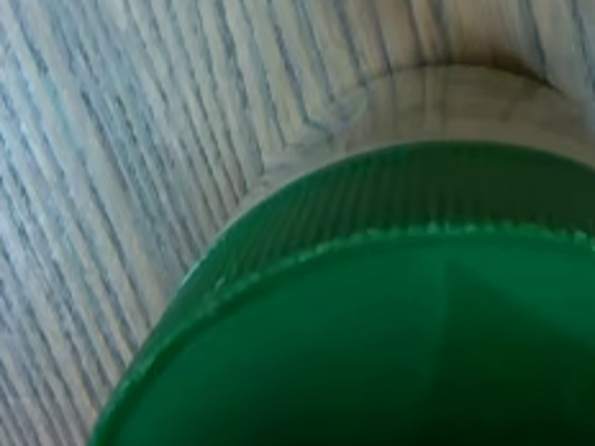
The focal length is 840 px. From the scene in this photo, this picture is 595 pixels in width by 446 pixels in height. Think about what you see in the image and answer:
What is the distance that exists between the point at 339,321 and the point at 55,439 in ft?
0.402

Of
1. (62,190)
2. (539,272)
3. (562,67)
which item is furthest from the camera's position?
(62,190)

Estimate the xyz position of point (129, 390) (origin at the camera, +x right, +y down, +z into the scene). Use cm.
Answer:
(-1.2, 1.3, 6.8)

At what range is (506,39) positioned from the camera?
136mm

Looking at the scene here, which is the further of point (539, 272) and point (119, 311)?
point (119, 311)

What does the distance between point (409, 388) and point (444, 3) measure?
88 millimetres

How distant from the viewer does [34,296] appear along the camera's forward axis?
0.164 m

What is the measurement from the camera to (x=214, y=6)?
14.3 centimetres

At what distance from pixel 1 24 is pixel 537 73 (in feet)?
0.294

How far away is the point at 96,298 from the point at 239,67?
1.98 inches

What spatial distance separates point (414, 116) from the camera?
4.01 inches

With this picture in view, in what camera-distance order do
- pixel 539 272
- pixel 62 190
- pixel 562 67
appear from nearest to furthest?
pixel 539 272 → pixel 562 67 → pixel 62 190

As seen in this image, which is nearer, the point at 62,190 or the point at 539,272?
the point at 539,272

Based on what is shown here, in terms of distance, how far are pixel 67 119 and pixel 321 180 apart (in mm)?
86

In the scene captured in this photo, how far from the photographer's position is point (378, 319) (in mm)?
64

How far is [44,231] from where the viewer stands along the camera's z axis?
6.29 inches

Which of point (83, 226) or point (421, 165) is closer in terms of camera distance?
point (421, 165)

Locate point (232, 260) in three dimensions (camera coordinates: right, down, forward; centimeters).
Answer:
(-0.5, 0.3, 7.2)

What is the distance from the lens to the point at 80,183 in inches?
6.14

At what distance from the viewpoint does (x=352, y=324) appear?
65 mm

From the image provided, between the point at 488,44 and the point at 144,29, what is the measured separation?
0.057m

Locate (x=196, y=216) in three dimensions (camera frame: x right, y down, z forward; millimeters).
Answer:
(-17, -1, 154)

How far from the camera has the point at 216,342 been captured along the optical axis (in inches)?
2.61
